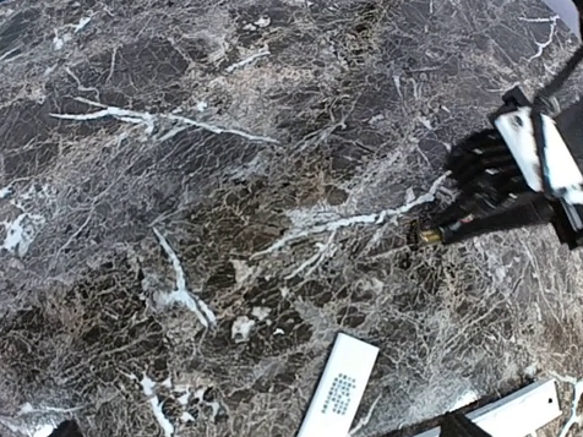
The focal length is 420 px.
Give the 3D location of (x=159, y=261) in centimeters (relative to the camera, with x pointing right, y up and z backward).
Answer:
(-8.1, -2.7, -25.0)

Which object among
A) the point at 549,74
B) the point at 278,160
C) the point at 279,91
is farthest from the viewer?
the point at 549,74

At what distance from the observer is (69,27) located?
30.1 cm

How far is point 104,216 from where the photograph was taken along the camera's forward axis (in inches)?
9.92

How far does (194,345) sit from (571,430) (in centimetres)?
31.1

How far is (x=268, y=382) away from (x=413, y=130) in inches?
8.82

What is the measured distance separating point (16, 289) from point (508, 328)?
347 mm

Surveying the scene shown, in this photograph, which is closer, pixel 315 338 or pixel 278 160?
pixel 315 338

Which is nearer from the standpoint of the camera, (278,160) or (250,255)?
(250,255)

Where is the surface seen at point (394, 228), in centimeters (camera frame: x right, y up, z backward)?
(7.4, -0.7, -29.4)

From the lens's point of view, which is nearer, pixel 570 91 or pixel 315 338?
pixel 315 338

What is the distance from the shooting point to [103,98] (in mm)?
282

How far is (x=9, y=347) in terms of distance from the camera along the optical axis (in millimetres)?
208

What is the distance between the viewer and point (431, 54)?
0.37 m

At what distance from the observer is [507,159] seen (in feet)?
0.54

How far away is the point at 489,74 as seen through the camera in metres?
0.39

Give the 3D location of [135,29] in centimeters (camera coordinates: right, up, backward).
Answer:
(-12.8, 15.9, -31.2)

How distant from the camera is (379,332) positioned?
0.26 metres

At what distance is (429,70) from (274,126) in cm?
17.0

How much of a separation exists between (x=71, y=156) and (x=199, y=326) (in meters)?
0.15

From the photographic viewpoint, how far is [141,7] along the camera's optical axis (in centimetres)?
32.2

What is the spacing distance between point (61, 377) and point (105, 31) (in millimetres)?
272

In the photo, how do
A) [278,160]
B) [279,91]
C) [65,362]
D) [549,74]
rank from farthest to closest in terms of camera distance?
1. [549,74]
2. [279,91]
3. [278,160]
4. [65,362]
